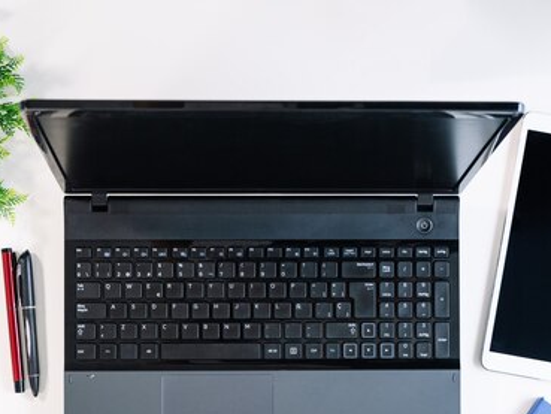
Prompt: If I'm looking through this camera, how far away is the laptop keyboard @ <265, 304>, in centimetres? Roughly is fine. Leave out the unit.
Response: 104

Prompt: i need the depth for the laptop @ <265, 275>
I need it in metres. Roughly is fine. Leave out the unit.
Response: 1.04

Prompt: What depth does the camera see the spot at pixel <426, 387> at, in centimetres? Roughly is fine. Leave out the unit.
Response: 104

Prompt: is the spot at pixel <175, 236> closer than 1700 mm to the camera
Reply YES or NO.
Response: YES.

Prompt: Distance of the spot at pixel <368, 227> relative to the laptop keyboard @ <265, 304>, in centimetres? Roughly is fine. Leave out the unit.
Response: 12

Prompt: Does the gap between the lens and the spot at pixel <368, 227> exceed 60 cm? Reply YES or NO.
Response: YES.

